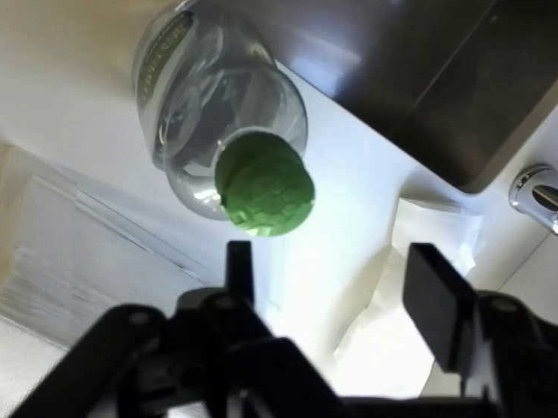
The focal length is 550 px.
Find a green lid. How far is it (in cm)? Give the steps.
Pixel: (263, 181)
Edge pixels: (239, 137), (286, 232)
Size in pixels = √((286 - 239)² + (232 - 137)²) = 106 px
True size ≈ 3.6 cm
Depth = focal length × true size / size in pixels = 550 × 3.6 / 106 = 18.7 cm
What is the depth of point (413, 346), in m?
0.482
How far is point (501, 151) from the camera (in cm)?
48.1
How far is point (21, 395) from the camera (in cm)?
24.4
